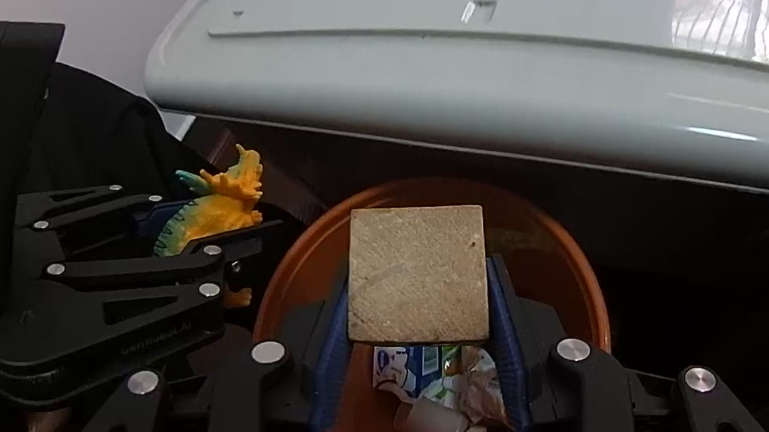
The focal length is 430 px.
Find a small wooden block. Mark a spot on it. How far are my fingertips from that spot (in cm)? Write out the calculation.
Where the fingertips would meet: at (427, 286), depth ≈ 12.9 cm
Small wooden block: at (417, 263), depth ≈ 11.2 cm
Ahead = object depth - fingertip depth = 11.2 - 12.9 = -1.7 cm
Right of the fingertips ≈ -0.3 cm
Down from the fingertips ≈ -1.1 cm
Total distance = √(ahead² + right² + down²) = √((-1.7)² + (-0.3)² + (-1.1)²) = 2.0 cm
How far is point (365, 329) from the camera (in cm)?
10.4
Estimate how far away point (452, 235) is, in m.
0.115
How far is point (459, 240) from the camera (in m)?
0.114
